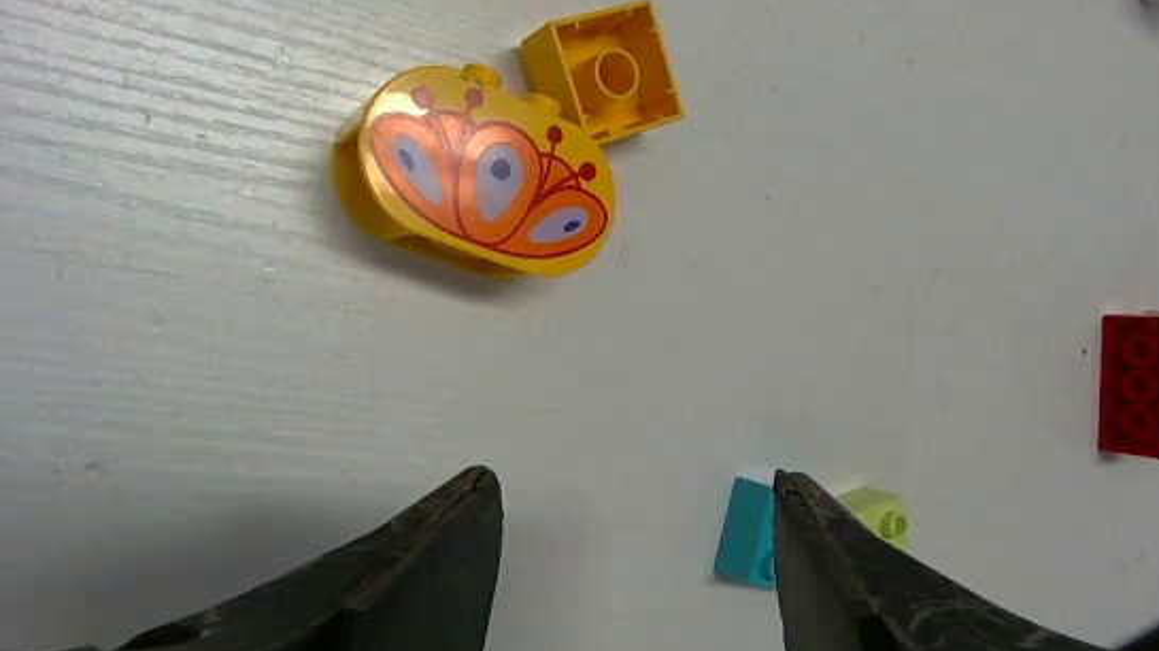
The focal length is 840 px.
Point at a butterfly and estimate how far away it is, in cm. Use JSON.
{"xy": [479, 179], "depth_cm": 19.0}
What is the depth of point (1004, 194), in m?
0.336
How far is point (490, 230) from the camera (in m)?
0.192
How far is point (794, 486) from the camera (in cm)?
13.3
